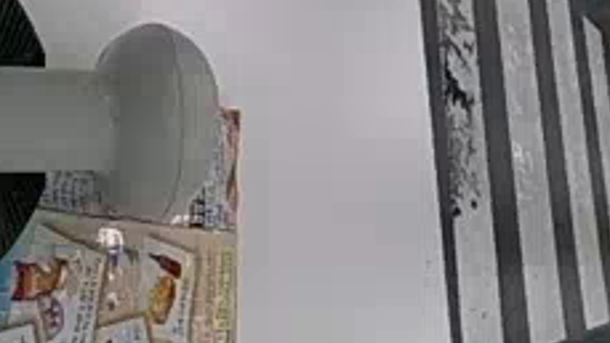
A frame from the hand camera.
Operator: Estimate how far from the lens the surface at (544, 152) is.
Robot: 3.49 m
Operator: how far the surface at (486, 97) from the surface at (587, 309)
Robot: 1.67 m
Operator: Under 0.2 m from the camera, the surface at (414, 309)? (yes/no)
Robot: No
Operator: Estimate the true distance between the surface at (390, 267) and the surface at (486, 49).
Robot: 2.66 m
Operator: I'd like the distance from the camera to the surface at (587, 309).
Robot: 3.76 m
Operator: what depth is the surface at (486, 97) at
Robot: 2.87 m
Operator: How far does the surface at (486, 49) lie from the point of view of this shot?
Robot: 2.94 m
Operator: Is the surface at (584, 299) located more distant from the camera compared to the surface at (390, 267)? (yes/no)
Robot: Yes
